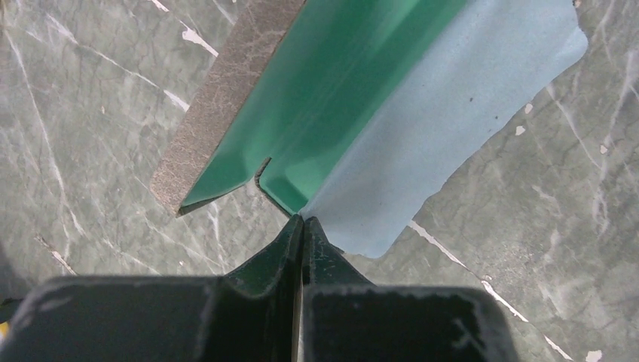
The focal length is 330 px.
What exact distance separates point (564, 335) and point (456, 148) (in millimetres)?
113

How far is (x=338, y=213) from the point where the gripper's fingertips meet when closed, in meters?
0.02

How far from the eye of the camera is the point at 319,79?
0.17 meters

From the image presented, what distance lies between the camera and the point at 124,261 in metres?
0.25

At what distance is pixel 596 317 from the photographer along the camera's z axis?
160mm

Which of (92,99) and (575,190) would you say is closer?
(575,190)

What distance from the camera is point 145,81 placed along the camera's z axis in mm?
214

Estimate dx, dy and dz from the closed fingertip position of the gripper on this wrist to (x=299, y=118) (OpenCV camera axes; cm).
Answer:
(-0.4, -5.2, 2.8)

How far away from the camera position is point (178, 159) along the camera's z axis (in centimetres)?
11.6

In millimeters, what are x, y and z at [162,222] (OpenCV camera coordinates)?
(-112, 28, 231)

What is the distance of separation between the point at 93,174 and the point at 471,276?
26.8 centimetres

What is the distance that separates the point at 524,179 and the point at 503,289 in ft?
0.20

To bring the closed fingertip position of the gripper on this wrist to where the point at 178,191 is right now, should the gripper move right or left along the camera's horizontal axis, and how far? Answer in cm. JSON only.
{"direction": "left", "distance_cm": 4.5}

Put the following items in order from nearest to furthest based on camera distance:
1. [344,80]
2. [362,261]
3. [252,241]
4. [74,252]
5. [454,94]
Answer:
[454,94] < [344,80] < [362,261] < [252,241] < [74,252]

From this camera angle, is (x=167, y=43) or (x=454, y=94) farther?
(x=167, y=43)

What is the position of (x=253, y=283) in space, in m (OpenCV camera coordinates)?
(-0.015, 0.023, 0.074)

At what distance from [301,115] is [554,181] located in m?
0.13

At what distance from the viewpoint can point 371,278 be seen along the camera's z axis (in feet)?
0.63

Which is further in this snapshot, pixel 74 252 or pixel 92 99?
pixel 74 252

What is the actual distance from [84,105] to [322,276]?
242 millimetres

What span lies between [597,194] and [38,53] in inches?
14.30

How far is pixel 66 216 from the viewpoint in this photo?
26.0 cm

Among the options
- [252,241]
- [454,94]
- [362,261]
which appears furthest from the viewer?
[252,241]

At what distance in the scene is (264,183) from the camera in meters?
0.18

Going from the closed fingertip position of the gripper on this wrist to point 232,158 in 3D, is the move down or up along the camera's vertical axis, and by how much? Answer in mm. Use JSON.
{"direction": "up", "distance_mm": 29}

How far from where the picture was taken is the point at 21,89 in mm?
249

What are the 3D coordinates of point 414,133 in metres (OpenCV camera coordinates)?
(0.044, -0.023, 0.150)
